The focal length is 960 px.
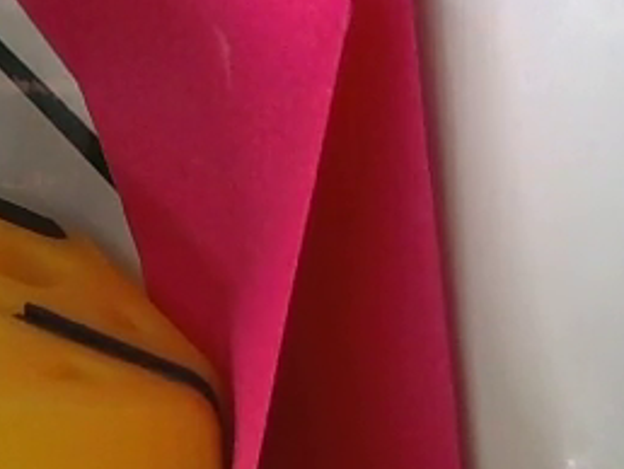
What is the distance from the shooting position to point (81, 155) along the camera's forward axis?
0.422ft

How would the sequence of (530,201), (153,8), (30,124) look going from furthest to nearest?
1. (30,124)
2. (153,8)
3. (530,201)

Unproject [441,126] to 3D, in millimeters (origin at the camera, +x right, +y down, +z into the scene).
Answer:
(10, -9, 81)

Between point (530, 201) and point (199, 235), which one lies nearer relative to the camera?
point (530, 201)

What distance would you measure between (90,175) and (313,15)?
54mm

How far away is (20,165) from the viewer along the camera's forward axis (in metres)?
0.144

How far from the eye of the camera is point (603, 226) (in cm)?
7.0

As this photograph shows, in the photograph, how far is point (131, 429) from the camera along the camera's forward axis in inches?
3.30

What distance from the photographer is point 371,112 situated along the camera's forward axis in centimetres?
8.4

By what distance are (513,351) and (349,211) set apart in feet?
0.064

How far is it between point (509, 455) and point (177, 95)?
0.052 meters

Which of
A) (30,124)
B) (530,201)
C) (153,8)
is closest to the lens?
(530,201)

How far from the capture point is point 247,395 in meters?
0.092

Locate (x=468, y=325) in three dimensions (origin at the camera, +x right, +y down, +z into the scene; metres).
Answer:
(0.012, 0.007, 0.079)

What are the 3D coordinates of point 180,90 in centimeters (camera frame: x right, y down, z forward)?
(-1.4, -1.5, 10.3)

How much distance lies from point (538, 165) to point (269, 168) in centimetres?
2.6

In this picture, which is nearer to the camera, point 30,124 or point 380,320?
point 380,320

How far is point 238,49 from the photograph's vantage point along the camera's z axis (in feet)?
0.299

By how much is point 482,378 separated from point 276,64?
0.033 meters

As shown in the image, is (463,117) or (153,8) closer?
(463,117)

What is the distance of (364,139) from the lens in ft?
0.277

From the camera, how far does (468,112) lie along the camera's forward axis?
0.260 ft
